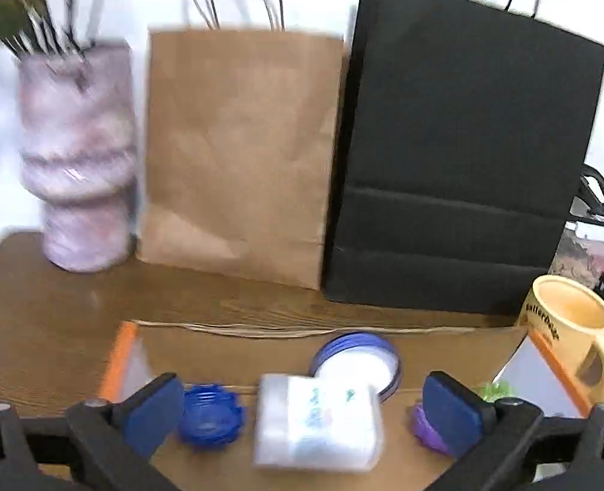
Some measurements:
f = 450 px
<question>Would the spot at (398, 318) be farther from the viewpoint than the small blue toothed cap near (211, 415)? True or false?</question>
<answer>True.</answer>
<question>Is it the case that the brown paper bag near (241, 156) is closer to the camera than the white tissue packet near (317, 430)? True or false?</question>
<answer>False.</answer>
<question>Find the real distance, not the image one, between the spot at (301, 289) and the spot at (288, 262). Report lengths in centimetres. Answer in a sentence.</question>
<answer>Taking depth into account, the spot at (301, 289) and the spot at (288, 262) are 3.2 centimetres apart.</answer>
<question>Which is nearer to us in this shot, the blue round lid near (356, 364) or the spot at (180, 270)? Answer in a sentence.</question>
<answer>The blue round lid near (356, 364) and the spot at (180, 270) differ in depth, and the closer of them is the blue round lid near (356, 364).</answer>
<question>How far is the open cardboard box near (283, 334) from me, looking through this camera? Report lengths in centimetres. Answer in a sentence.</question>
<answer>The camera is separated from the open cardboard box near (283, 334) by 32.0 centimetres.</answer>
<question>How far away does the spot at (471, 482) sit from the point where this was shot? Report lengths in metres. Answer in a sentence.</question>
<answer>The camera is separated from the spot at (471, 482) by 0.064 metres.</answer>
